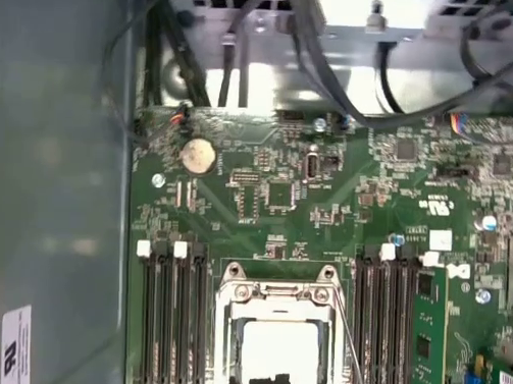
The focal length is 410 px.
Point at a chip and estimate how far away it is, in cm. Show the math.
Location: (277, 351)
Edges: (242, 353), (319, 357)
Apparent size = sqrt((319 - 242)^2 + (357 - 353)^2) = 77 px
Actual size ≈ 4.4 cm
Distance from the camera = focal length * actual size / apparent size = 410 * 4.4 / 77 = 23.4 cm
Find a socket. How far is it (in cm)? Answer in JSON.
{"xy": [221, 320], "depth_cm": 23.6}
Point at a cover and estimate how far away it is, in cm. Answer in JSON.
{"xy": [275, 308], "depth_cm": 23.2}
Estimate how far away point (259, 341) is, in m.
0.231
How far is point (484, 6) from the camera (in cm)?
23.3
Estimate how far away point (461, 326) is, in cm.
23.9
